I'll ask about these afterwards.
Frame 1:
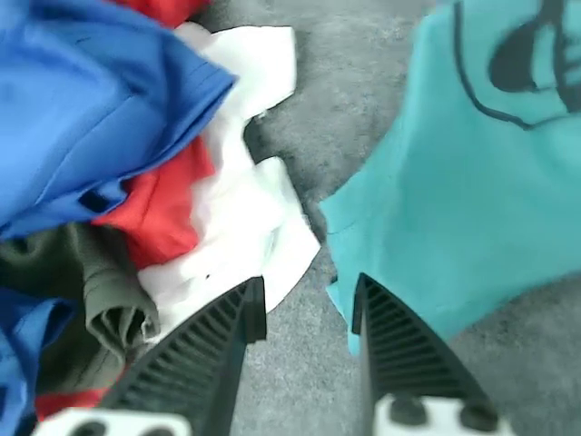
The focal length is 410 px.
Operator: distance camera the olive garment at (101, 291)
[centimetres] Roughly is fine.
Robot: 17
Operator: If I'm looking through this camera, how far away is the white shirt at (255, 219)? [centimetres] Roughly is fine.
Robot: 20
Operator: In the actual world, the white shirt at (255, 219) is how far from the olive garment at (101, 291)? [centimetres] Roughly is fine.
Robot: 7
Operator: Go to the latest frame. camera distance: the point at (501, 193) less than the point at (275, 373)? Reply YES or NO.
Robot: YES.
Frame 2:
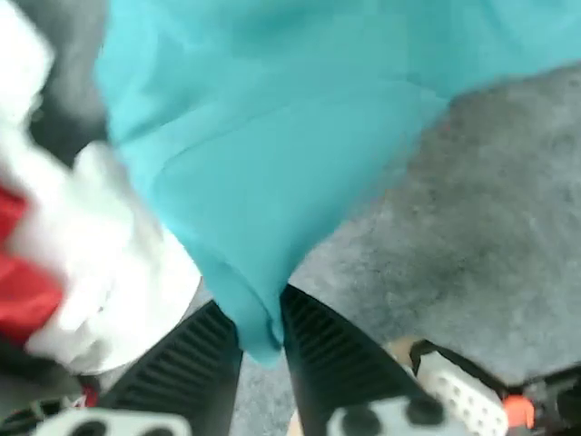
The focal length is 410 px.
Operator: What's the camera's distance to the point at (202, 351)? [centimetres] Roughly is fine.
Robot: 10
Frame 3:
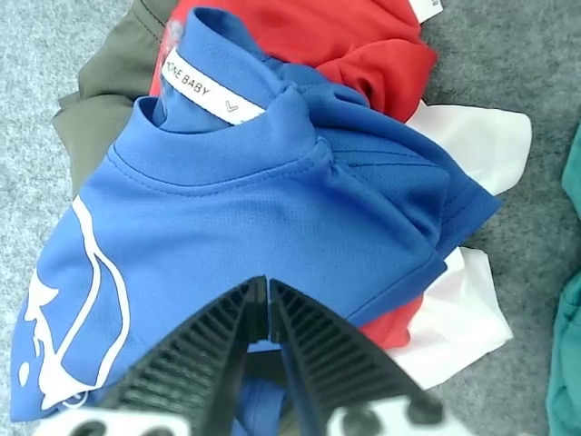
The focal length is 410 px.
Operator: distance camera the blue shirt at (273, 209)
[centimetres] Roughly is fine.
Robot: 15
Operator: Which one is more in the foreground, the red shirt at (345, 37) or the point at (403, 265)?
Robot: point at (403, 265)
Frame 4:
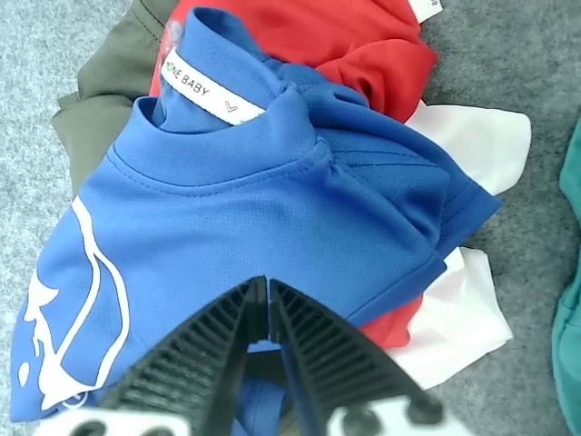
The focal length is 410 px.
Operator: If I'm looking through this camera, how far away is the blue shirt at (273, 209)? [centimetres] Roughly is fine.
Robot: 15
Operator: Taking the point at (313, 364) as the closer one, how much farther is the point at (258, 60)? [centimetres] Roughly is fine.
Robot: 5
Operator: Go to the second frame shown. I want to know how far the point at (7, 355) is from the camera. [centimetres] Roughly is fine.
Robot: 17
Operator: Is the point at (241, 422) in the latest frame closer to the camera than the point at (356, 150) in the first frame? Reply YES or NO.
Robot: YES.
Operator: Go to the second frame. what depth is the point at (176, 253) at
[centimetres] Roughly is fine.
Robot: 20
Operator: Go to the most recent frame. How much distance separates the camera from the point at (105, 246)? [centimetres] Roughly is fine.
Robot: 17
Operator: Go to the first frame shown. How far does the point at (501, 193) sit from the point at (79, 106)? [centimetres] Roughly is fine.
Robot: 19
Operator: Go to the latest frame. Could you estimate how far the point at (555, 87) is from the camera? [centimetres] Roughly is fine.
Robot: 22
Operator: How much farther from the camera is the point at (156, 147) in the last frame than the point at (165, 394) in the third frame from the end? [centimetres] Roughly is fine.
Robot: 7
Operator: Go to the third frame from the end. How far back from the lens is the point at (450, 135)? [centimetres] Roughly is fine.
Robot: 19
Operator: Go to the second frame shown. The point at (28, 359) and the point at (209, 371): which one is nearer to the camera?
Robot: point at (209, 371)
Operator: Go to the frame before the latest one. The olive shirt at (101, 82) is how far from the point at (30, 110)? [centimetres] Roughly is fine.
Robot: 9
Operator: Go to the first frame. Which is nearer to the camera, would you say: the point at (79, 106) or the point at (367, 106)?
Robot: point at (79, 106)
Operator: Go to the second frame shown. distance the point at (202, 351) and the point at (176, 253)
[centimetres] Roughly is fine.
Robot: 11
